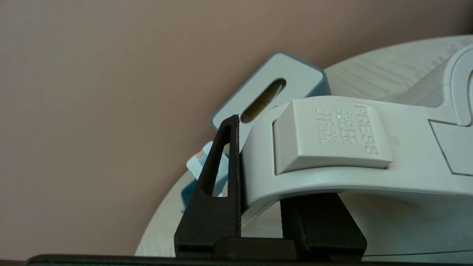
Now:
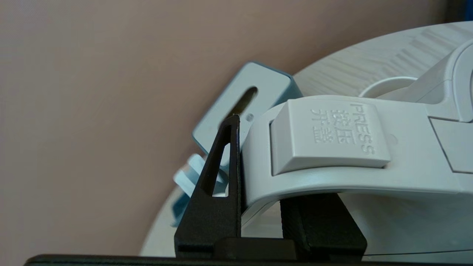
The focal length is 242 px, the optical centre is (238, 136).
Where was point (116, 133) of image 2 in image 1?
[135, 111]
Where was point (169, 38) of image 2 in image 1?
[203, 17]
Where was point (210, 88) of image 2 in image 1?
[235, 75]
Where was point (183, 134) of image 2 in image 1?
[201, 119]
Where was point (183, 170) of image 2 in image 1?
[196, 155]
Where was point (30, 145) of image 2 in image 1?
[48, 112]
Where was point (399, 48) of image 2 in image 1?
[436, 55]
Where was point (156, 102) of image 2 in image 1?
[180, 83]
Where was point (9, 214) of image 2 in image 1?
[17, 182]
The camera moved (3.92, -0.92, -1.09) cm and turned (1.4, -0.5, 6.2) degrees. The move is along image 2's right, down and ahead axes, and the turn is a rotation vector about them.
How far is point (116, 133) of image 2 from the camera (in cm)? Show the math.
Match in image 1: (135, 111)
Lens distortion: small
With the camera's turn undone = (135, 111) rotated by (-1.4, 0.5, -6.2) degrees = (136, 128)
Parallax in x = 136 - 116 = 20 px
Pixels from centre = 136 - 238 = -102 px
Depth = (focal length × move right - pixels from centre × move ahead) / parallax = (242 × 3.92 - (-102) × (-1.09)) / 20 = (948.64 - 111.18) / 20 = 837.46 / 20 = 41.9 cm
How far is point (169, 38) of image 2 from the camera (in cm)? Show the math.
Match in image 1: (203, 17)
Lens distortion: small
With the camera's turn undone = (203, 17) rotated by (-1.4, 0.5, -6.2) degrees = (193, 29)
Parallax in x = 193 - 169 = 24 px
Pixels from centre = 193 - 238 = -45 px
Depth = (focal length × move right - pixels from centre × move ahead) / parallax = (242 × 3.92 - (-45) × (-1.09)) / 24 = (948.64 - 49.05) / 24 = 899.59 / 24 = 37.5 cm
